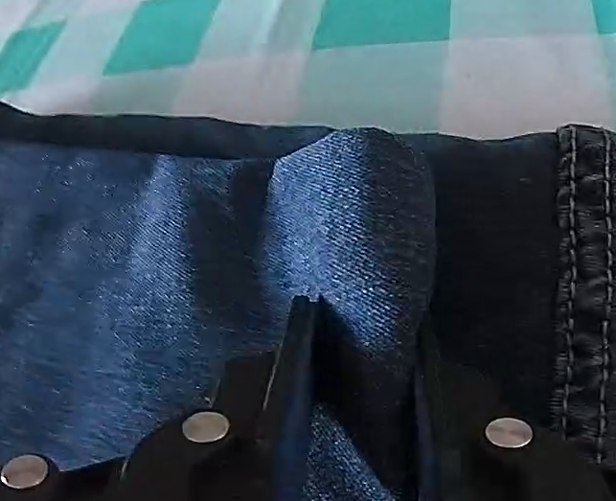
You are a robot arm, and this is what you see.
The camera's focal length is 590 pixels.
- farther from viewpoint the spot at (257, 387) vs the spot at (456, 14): The spot at (456, 14)
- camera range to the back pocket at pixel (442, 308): Not in view
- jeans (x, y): (96, 266)
